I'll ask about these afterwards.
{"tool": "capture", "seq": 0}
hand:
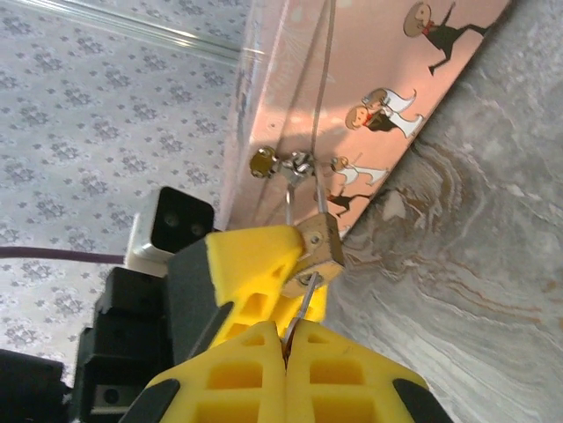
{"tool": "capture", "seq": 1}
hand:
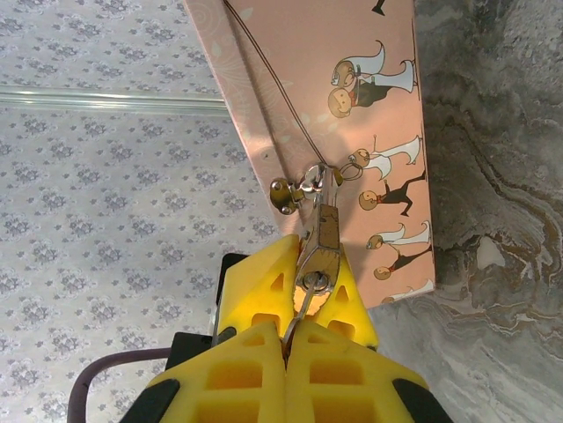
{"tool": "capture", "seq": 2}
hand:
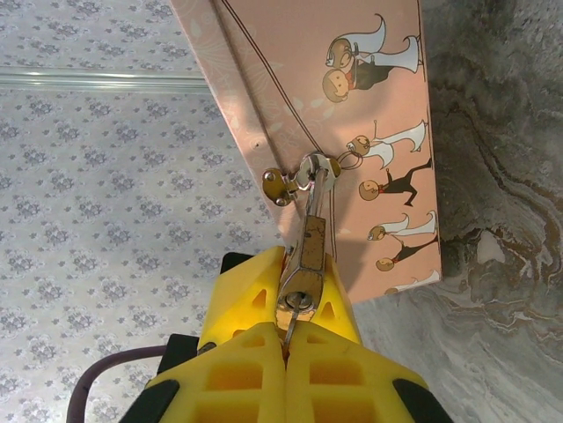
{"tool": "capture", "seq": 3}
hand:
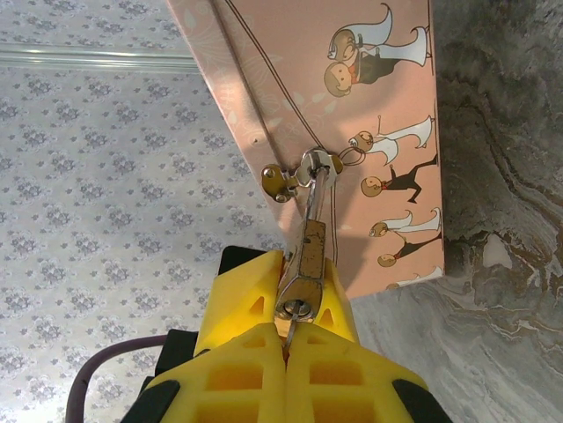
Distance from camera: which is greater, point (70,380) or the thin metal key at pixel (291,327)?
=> point (70,380)
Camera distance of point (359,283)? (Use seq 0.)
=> 22.7 cm
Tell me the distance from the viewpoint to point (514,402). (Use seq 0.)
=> 11.8 cm
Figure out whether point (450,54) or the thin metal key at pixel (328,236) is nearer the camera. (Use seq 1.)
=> the thin metal key at pixel (328,236)
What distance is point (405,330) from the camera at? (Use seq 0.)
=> 17.7 cm
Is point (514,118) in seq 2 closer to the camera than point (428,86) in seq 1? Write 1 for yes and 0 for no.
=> 1
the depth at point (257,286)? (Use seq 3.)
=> 10.9 cm
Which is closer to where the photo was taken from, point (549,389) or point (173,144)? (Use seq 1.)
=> point (549,389)
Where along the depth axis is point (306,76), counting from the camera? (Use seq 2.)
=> 14.0 cm
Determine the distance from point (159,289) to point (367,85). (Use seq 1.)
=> 67.0 cm
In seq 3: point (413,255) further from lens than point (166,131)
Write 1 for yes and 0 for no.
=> 0
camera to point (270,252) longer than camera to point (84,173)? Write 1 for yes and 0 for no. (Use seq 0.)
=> 0
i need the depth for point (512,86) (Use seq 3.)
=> 16.7 cm
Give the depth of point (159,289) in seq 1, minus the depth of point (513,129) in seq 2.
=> 54.7 cm
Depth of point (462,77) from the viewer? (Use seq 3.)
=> 20.8 cm
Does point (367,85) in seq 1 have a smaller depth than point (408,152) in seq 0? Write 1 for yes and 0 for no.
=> 1
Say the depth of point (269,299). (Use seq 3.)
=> 10.8 cm
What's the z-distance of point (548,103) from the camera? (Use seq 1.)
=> 15.2 cm
